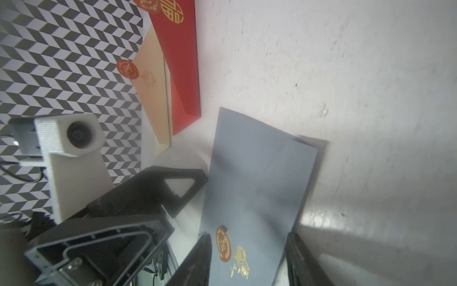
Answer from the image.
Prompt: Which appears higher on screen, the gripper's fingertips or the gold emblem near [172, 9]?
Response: The gold emblem near [172, 9].

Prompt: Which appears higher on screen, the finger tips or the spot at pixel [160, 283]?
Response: The finger tips.

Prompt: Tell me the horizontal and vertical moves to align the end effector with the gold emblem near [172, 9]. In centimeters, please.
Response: Left: 7.4 centimeters, up: 13.7 centimeters.

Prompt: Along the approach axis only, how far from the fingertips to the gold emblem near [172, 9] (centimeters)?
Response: 15.0 centimeters.

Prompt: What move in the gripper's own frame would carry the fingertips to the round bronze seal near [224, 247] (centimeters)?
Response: Left: 1.6 centimeters, down: 5.8 centimeters, forward: 3.4 centimeters.

